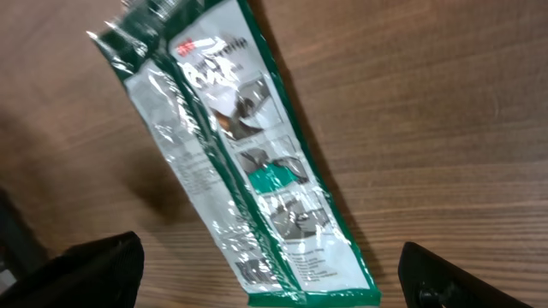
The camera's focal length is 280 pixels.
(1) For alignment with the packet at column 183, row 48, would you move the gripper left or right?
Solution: left
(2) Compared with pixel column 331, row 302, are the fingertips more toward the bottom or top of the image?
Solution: top
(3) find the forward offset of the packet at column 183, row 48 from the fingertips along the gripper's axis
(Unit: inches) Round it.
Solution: 5 inches
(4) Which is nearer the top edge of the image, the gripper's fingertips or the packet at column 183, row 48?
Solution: the packet at column 183, row 48
